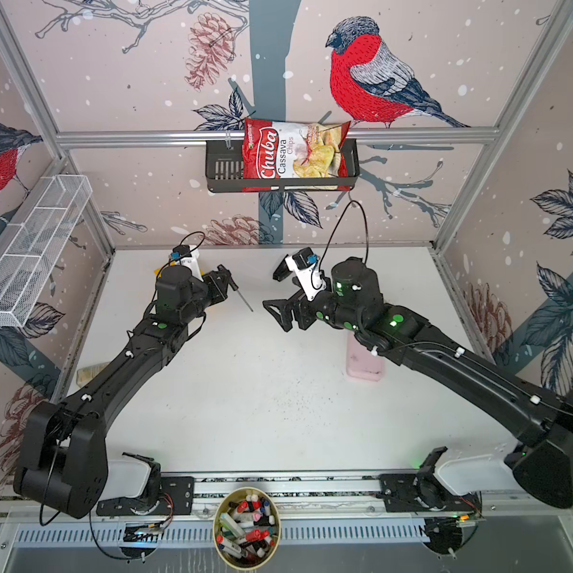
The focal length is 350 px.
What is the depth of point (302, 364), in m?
0.950
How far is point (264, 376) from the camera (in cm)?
91.8
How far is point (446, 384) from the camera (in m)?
0.498
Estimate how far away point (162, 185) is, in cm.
109.2
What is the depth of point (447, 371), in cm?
48.5
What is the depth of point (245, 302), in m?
0.859
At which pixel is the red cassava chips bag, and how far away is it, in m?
(298, 150), 0.885 m
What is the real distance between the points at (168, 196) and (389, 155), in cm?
69.0
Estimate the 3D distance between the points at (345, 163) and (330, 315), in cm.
49.4
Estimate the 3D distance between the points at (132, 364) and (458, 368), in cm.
47.2
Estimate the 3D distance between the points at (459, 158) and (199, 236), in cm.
86.4
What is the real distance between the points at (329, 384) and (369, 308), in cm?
42.7
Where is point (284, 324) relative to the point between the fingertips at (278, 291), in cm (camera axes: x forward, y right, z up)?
-8.5, 0.6, -5.7
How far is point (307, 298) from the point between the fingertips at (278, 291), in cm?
10.7
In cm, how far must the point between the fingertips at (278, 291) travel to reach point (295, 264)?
11.5
